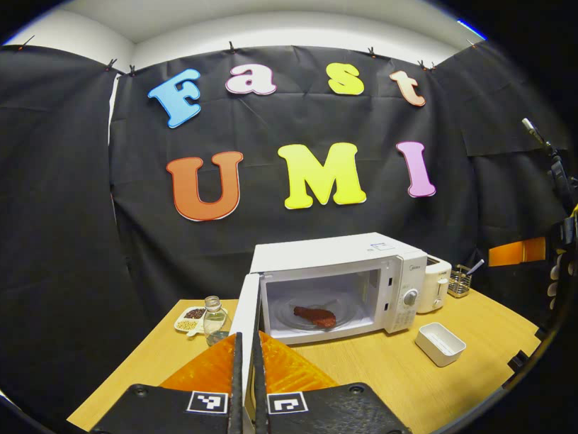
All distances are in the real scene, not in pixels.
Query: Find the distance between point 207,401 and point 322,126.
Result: 96.2cm
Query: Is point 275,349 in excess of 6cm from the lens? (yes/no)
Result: Yes
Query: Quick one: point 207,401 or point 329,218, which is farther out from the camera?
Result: Point 329,218
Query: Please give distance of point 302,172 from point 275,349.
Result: 79.8cm
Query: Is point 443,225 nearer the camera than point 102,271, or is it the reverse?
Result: Point 102,271
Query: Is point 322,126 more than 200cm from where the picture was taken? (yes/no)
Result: No
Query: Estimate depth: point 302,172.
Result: 85.5cm
